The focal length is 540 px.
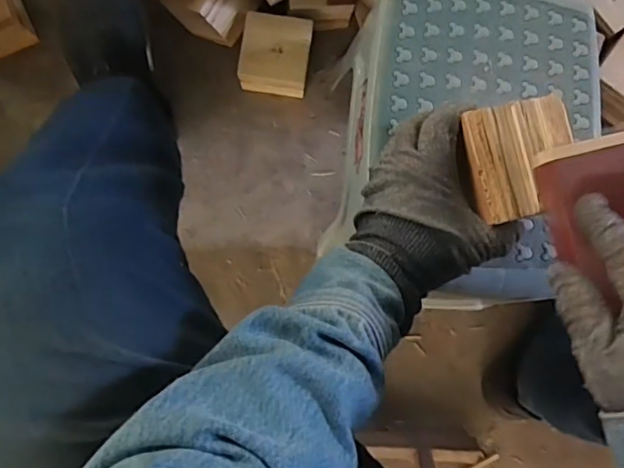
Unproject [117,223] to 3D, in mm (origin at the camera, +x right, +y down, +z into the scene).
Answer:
(-135, -8, 373)

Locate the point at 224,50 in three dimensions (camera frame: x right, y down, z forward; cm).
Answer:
(-13.3, -27.8, 79.5)

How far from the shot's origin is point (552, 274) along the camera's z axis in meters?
0.372

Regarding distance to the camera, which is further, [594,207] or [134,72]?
[134,72]

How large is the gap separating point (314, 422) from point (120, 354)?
0.384ft

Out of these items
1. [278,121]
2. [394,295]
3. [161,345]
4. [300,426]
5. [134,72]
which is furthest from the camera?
[278,121]

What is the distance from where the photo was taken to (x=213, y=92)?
0.807 m

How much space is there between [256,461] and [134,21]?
62.6 cm

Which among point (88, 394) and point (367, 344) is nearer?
point (88, 394)

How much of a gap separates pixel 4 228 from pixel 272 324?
171 mm

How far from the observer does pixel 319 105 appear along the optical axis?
814 mm

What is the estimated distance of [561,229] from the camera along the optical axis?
0.375 meters

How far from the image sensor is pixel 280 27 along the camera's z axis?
2.428ft

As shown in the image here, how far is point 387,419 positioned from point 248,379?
522 mm

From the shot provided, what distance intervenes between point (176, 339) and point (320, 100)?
1.809 ft

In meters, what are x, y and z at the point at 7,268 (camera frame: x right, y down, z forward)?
(-0.169, 0.019, 0.300)

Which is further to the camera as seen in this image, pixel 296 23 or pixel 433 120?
pixel 296 23

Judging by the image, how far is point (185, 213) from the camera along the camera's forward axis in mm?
803

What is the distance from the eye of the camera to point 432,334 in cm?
79.3

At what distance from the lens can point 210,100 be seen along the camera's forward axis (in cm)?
80.8

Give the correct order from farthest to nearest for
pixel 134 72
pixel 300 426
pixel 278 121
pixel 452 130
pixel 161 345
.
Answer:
pixel 278 121
pixel 134 72
pixel 452 130
pixel 161 345
pixel 300 426

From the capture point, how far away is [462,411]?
2.564 feet

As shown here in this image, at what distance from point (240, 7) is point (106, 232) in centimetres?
50.8
